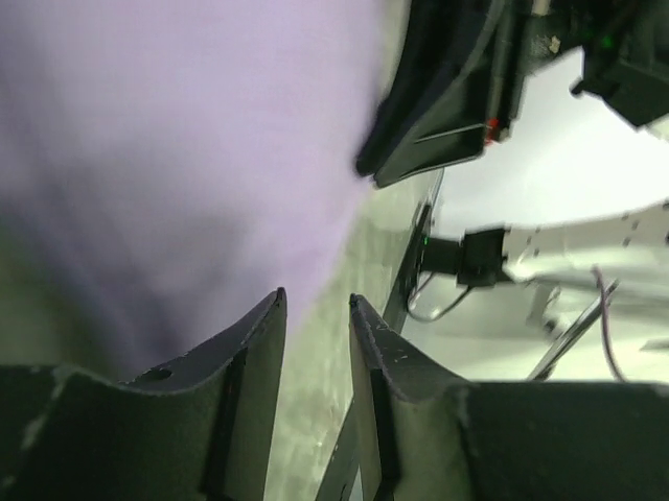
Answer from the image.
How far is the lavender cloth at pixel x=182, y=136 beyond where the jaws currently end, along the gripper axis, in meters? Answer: 0.04
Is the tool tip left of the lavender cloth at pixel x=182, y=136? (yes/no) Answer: no
